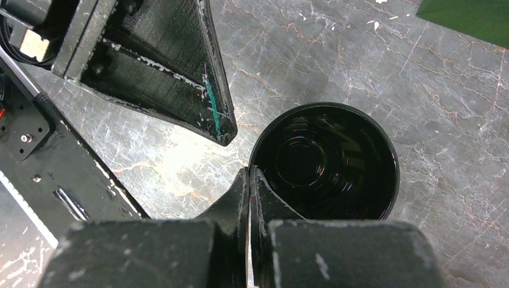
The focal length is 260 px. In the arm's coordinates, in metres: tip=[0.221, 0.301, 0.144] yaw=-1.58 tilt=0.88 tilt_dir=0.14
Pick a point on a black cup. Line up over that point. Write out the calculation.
Black cup: pixel (324, 157)
Going straight down, the gripper lands at: (273, 157)
Error right in the image ≈ 0.050 m
Error up in the image ≈ 0.004 m
Image right, in the arm's axes = (cos(yaw), sin(yaw)) = (cos(-1.58), sin(-1.58)) = (-0.009, -1.000)
Image up, in the arm's axes = (-sin(yaw), cos(yaw)) = (1.000, -0.009)
Move = error right × image right + error up × image up = 0.050 × (-0.009, -1.000) + 0.004 × (1.000, -0.009) = (0.004, -0.050) m
New position = tip + move = (0.221, 0.301) + (0.004, -0.050) = (0.225, 0.251) m
Length of the move = √(0.004² + (-0.050)²) = 0.050 m
Lined up before the move (within 0.02 m)? 0.050 ≥ 0.02, so no
